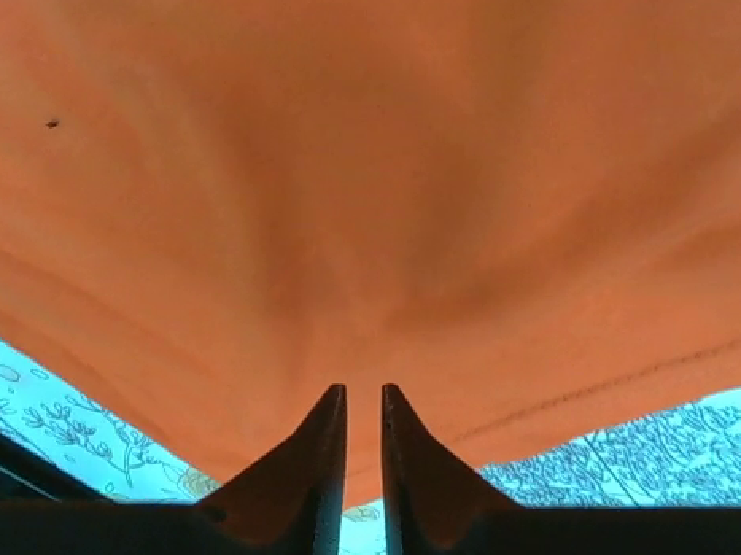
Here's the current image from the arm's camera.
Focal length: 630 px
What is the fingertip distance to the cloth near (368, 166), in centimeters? 5.3 centimeters.
